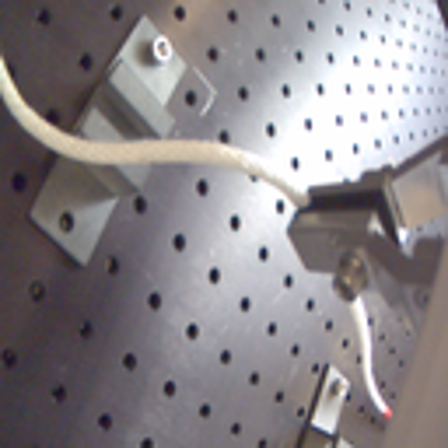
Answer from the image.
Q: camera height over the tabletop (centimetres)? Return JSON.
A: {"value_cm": 15.4}
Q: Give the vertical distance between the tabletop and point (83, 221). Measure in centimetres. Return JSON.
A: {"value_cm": 0.0}
